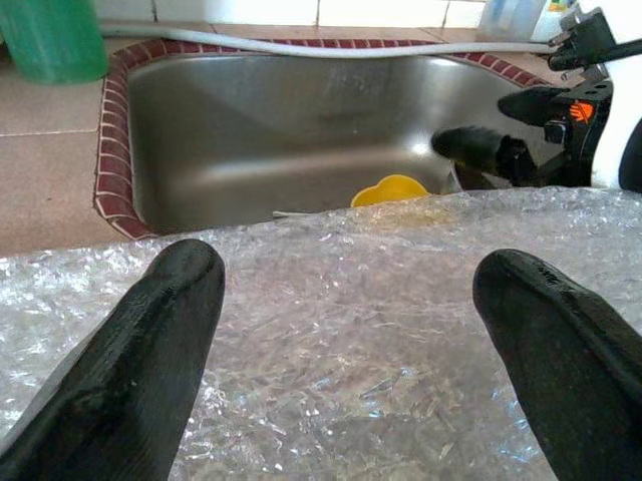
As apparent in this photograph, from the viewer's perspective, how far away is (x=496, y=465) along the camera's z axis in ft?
0.31

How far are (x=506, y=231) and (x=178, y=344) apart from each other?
5.21 inches

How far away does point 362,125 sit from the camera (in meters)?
0.50

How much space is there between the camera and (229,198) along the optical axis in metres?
0.45

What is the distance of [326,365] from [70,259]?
0.09 meters

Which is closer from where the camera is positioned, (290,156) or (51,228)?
(51,228)

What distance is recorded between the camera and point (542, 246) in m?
0.15

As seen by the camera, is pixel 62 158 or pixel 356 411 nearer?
pixel 356 411

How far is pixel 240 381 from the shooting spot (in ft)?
0.35

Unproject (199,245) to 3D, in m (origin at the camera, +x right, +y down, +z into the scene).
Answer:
(-0.029, 0.001, 0.097)

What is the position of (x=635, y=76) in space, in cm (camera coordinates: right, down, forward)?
(14.1, -7.4, 17.8)

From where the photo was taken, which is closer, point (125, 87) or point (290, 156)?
point (125, 87)

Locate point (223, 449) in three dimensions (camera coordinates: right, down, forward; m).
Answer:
(-0.023, 0.049, 0.095)

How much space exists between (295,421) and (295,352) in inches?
0.73

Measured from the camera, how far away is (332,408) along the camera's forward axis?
0.331 ft

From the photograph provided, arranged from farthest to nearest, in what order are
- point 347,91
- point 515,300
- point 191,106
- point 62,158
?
point 347,91, point 191,106, point 62,158, point 515,300

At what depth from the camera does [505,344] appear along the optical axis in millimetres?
91

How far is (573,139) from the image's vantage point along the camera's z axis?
207 millimetres

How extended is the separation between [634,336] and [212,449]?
3.37 inches

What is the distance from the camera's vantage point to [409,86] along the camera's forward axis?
1.585 feet

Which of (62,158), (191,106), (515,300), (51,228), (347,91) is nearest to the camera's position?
(515,300)

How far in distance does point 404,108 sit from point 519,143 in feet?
0.90

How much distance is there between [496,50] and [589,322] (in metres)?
0.50
